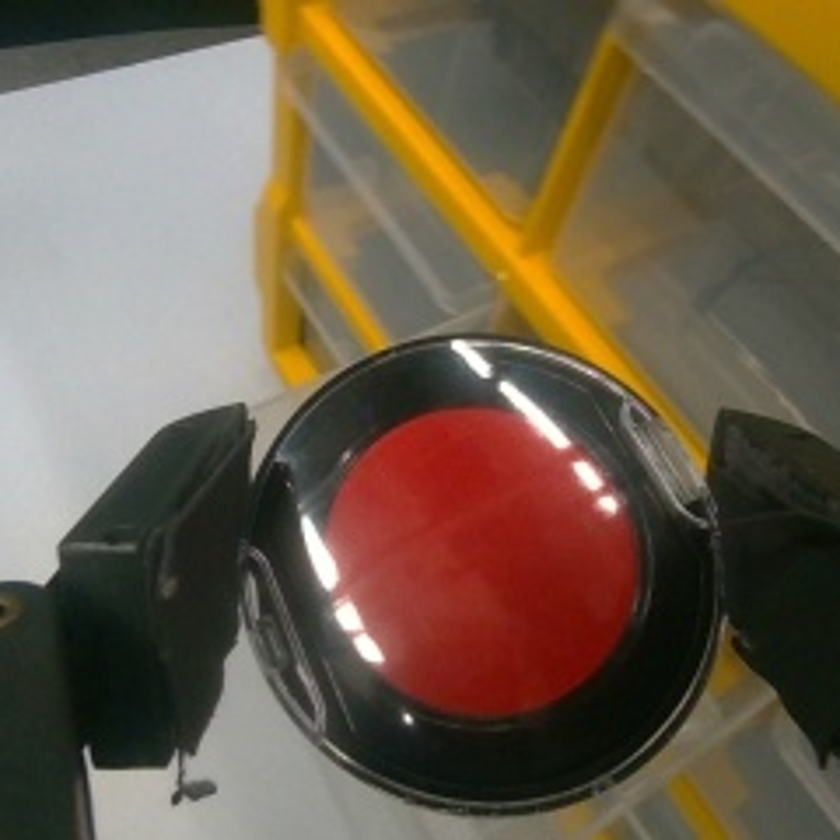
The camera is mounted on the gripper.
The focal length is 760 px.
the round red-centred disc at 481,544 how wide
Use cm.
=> The round red-centred disc at 481,544: about 3.3 centimetres.
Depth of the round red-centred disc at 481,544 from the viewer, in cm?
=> 8.4 centimetres or so.
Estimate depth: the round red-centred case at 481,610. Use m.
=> Roughly 0.083 metres from the viewpoint.
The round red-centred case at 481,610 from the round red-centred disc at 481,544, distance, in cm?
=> roughly 0.7 centimetres
